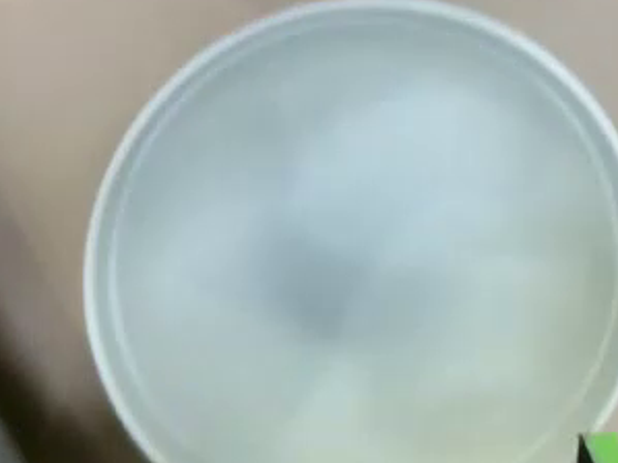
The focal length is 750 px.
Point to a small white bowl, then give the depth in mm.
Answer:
(368, 271), 192 mm

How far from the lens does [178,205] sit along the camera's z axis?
0.593 feet

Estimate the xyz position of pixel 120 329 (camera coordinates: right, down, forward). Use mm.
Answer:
(-47, 25, 182)

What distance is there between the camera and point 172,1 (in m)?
0.172

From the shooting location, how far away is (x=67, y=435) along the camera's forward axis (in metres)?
0.193

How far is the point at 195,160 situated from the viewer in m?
0.179

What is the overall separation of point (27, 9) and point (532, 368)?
0.531ft

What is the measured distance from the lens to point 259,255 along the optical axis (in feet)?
0.612

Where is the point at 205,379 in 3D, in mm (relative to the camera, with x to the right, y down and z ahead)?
(-26, 38, 189)

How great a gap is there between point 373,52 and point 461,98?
1.00 inches

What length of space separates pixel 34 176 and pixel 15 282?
2.8 cm

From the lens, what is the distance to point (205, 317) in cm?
18.6

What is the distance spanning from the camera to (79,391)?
19.0cm

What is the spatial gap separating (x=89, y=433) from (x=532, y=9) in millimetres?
164

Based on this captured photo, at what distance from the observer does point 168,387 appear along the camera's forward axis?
0.187m
